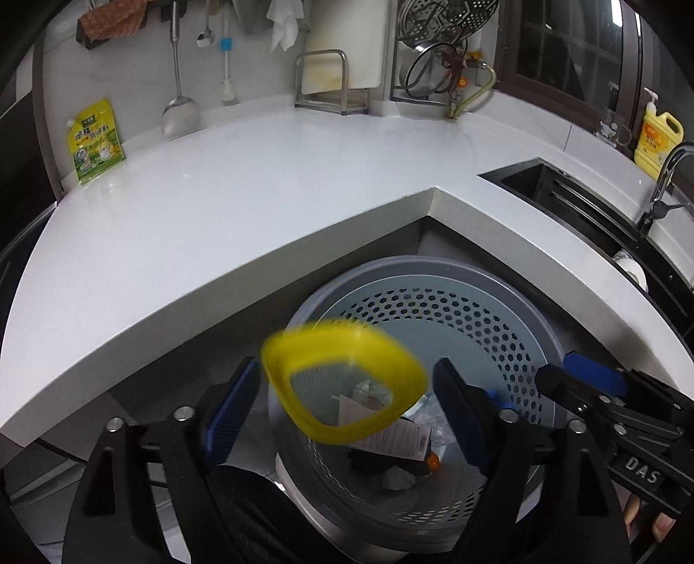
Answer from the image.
How far back from the lens is the perforated bin located at 434,313?

Approximately 30.7 cm.

I'd like the distance from the camera to the point at 190,124.

Approximately 43.6 cm.

How far does the point at 171,178 lie from the point of view of this shot?

Approximately 26.2 cm.

Please report the distance between the lens and the point at 254,120.

Approximately 49.0 cm.

Depth reading at the point at 370,228?

Approximately 22.1 cm.

depth of the point at 366,166

Approximately 27.2 cm.

